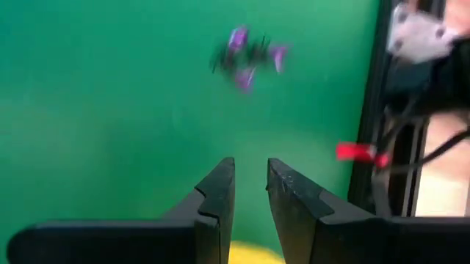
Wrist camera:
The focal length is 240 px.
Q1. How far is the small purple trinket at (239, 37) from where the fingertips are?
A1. Approx. 6.1 inches.

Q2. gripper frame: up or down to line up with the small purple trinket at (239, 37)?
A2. Up.

